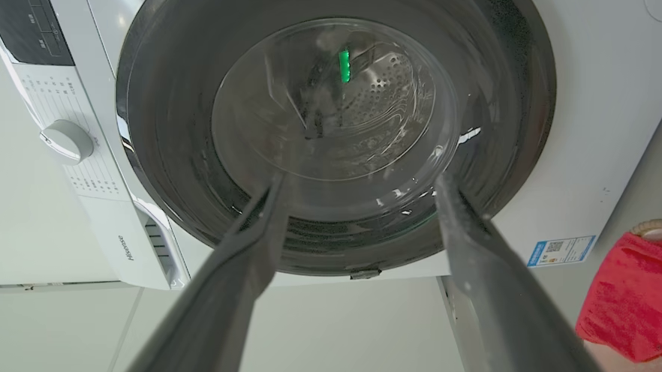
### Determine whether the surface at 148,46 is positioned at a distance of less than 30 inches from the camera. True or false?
true

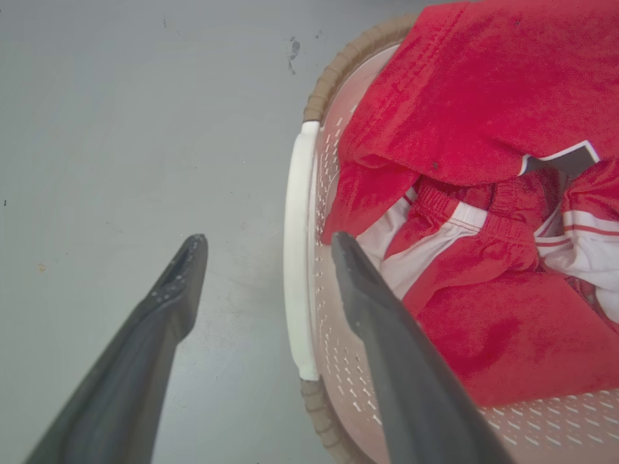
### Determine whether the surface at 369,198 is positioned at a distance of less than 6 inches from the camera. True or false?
false

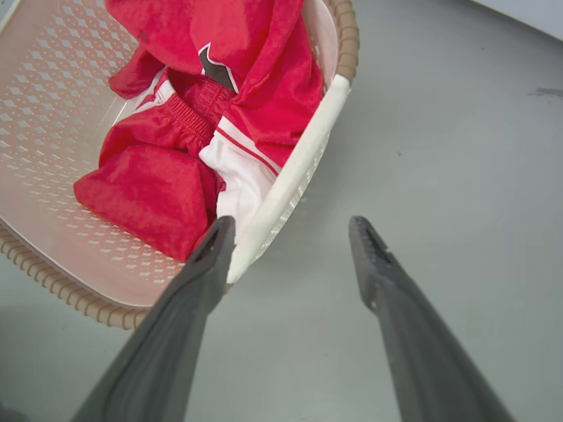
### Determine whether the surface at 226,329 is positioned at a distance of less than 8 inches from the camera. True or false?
false

